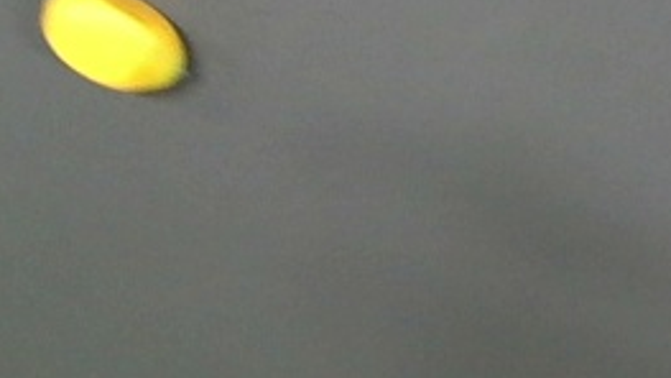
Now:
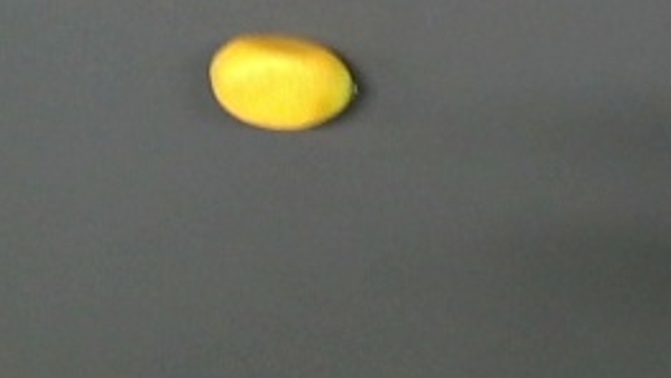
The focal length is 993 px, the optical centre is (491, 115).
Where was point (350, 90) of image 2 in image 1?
[181, 71]
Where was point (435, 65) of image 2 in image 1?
[269, 78]
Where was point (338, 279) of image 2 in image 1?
[97, 245]
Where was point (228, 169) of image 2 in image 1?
[29, 100]
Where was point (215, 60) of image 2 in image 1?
out of view
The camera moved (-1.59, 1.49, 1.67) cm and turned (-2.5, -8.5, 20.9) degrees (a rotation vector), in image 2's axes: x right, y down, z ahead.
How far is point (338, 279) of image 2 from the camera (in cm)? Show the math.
In image 1: (97, 245)
Lens distortion: small
With the camera's turn undone = (97, 245) rotated by (2.5, 8.5, -20.9) degrees = (318, 297)
Disparity in x = 318 - 338 = -20 px
Pixels from centre = 318 - 491 = -173 px
Depth = (focal length * move right - pixels from centre * move ahead) / disparity = (993 * (-1.59) - (-173) * 1.67) / (-20) = (-1578.87 - (-288.91)) / (-20) = -1289.96 / (-20) = 64.5 cm
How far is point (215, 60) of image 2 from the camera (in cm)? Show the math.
In image 1: out of view, so can't triangulate
Depth ≈ 59.0 cm
